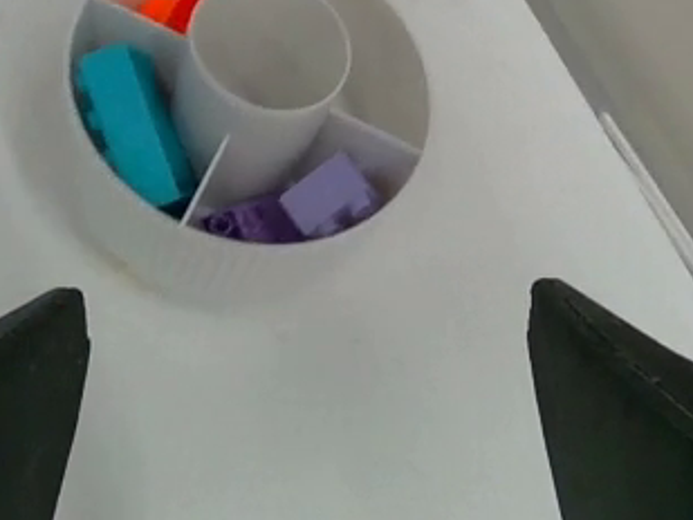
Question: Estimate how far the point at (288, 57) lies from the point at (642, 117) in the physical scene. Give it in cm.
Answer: 26.7 centimetres

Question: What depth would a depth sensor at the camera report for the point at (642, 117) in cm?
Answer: 53.4 centimetres

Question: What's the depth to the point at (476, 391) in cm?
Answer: 43.5 centimetres

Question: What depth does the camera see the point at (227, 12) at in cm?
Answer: 33.9 centimetres

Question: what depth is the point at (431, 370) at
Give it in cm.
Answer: 43.2 centimetres

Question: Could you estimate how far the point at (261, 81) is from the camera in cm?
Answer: 37.4 centimetres

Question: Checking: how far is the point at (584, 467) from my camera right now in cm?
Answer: 11.9 centimetres

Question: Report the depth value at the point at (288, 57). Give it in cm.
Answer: 36.1 centimetres

